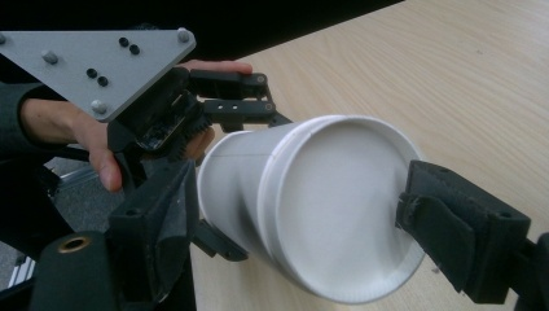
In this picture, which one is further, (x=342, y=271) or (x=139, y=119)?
(x=139, y=119)

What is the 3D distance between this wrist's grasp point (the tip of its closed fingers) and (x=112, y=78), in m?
0.093

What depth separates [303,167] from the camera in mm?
102

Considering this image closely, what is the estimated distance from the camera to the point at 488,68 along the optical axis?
33.0 centimetres

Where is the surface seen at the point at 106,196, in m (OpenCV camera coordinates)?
(-0.658, 0.161, 1.103)

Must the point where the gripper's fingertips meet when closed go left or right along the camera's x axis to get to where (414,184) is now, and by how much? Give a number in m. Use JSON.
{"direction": "right", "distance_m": 0.037}

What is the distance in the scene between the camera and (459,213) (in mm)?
72

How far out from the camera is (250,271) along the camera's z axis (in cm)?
22.7

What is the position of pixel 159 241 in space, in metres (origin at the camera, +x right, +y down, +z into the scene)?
(-0.027, 0.021, 0.067)

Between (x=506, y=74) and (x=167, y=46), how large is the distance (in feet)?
1.203

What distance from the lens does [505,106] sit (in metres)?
0.287

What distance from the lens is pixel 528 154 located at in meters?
0.247

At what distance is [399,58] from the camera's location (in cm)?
37.4

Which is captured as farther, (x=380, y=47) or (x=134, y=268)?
(x=380, y=47)

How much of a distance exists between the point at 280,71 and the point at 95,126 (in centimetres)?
26.7

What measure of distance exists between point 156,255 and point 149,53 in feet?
0.334

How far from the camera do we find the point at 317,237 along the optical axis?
0.344 ft

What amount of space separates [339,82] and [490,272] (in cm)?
32.6

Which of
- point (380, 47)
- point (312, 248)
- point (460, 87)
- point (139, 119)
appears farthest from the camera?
point (380, 47)

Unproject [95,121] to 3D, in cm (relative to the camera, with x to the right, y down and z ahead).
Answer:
(-12.7, -2.4, 19.8)

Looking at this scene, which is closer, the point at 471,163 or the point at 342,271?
the point at 342,271

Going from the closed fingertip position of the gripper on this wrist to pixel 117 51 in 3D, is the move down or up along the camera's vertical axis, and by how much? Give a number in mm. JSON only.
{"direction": "up", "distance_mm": 55}

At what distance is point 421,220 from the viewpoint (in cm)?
8.5

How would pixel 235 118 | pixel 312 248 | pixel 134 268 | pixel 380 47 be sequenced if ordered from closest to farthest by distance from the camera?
1. pixel 134 268
2. pixel 312 248
3. pixel 235 118
4. pixel 380 47

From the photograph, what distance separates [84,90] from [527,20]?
51.7 centimetres

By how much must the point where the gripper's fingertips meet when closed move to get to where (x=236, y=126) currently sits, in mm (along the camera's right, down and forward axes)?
(-36, -28, 94)
